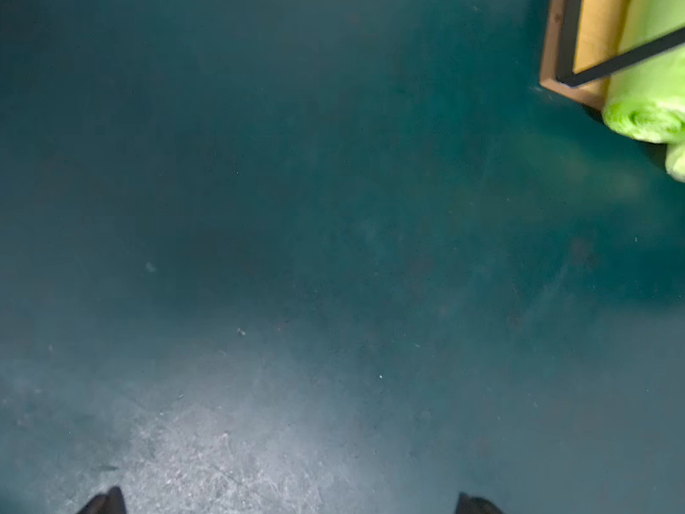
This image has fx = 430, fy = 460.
The surface at (612, 411) has a depth from the camera of 29.1 centimetres.
distance from the surface at (89, 336) to the surface at (512, 270) is roughly 22.5 centimetres
The surface at (512, 270) lies at roughly 26.1 centimetres from the camera.
In this image, the depth of the surface at (293, 472) is roughly 20.4 centimetres.
The depth of the surface at (657, 375) is 30.9 centimetres.
Comparing the surface at (89, 336) with the surface at (521, 423), the object at greater depth is the surface at (521, 423).
